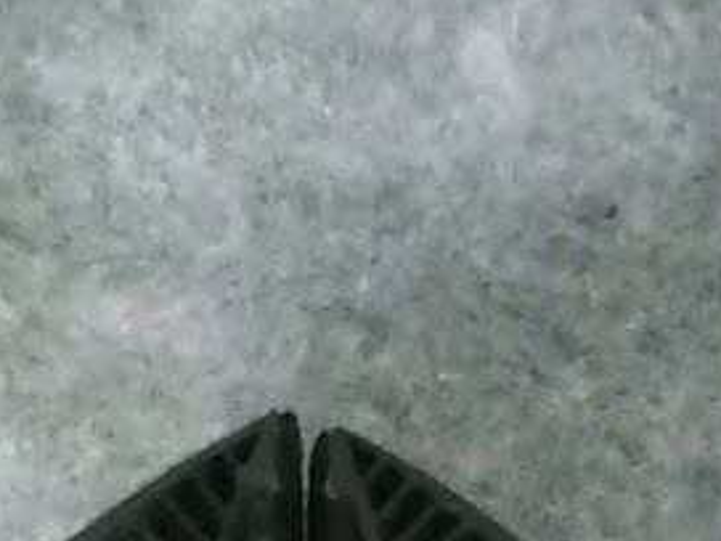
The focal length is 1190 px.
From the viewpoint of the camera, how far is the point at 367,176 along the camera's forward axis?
140 millimetres

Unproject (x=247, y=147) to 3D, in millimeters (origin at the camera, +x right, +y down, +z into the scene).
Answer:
(-13, -14, 139)

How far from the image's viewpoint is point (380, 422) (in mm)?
141

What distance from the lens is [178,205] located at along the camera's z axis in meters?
0.139

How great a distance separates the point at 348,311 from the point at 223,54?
0.109 ft

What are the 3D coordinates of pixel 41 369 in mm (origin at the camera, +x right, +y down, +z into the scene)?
(-37, 11, 138)

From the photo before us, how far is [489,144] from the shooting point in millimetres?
141

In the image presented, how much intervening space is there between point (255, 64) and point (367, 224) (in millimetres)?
23

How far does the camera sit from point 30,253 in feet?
0.453

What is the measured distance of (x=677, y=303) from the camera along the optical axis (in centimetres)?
14.4

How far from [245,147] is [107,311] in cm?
2.5

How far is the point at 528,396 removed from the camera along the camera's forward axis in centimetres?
14.3

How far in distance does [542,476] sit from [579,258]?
2.7cm

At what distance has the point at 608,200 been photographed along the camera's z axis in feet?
0.468

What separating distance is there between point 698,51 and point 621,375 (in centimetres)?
4.0

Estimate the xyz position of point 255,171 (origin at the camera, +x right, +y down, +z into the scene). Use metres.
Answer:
(-0.012, -0.012, 0.140)

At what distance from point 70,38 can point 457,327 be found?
56 mm

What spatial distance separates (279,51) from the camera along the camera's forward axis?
13.9 cm
